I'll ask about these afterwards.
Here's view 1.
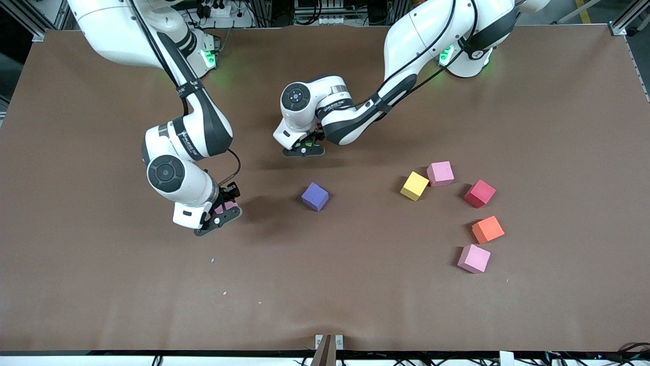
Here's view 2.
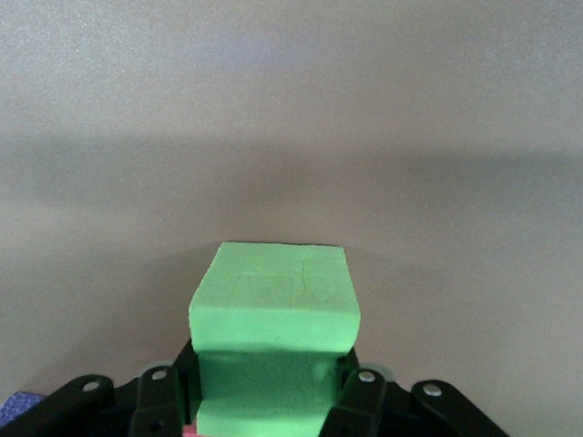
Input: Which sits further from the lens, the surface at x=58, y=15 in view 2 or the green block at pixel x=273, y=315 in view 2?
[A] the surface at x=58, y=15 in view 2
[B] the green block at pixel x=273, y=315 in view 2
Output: A
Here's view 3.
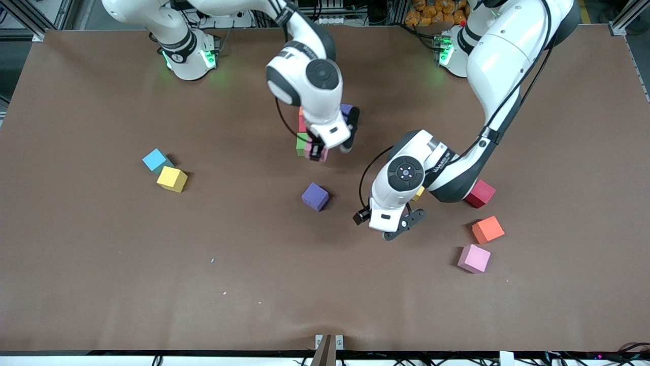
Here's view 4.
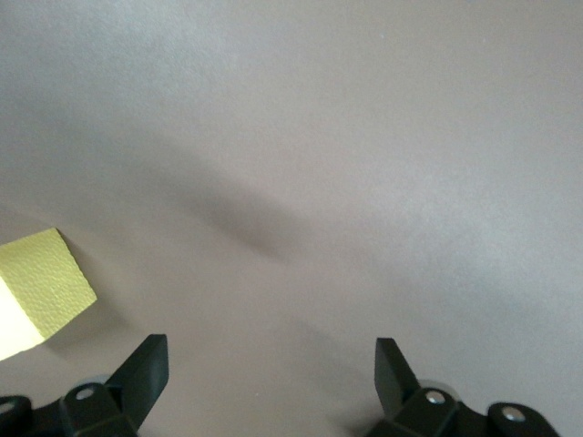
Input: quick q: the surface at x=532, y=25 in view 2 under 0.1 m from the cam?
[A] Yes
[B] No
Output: B
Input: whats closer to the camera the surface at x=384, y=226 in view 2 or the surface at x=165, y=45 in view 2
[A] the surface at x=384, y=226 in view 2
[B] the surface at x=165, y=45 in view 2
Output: B
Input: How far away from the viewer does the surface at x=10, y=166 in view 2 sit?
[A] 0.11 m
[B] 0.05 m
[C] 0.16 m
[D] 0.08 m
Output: C
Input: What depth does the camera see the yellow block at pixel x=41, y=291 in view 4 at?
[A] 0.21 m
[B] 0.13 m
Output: A
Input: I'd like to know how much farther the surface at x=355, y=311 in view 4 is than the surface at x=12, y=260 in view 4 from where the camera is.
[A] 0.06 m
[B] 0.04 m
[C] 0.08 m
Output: A
